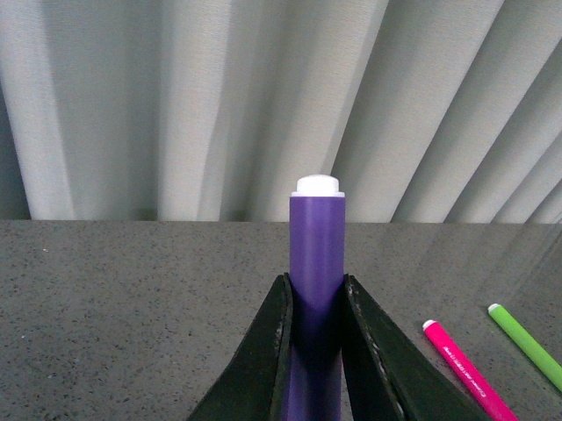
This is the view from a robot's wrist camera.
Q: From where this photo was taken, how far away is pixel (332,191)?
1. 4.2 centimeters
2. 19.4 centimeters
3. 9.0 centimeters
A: 3
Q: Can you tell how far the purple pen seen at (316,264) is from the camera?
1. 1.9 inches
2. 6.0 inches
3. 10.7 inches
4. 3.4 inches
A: 4
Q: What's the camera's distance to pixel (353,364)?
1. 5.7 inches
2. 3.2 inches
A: 2
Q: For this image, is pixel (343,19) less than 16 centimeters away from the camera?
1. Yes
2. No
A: 2
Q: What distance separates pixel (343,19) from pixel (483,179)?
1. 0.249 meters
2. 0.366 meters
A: 2
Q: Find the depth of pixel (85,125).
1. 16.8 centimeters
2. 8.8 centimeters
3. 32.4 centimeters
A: 3
